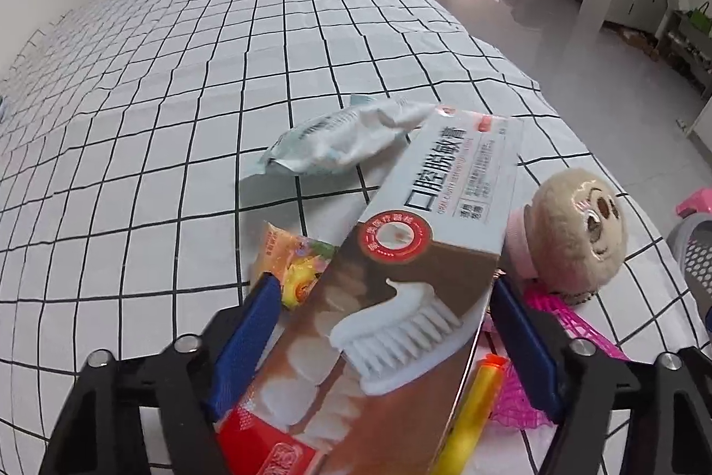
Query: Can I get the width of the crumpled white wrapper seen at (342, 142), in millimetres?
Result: Maybe 33 millimetres.
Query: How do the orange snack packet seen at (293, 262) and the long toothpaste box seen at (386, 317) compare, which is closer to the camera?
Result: The long toothpaste box is closest.
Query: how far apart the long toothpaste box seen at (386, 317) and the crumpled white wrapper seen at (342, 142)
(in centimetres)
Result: I get 11.3 centimetres.
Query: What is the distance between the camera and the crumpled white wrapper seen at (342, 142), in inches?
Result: Maybe 7.1 inches.
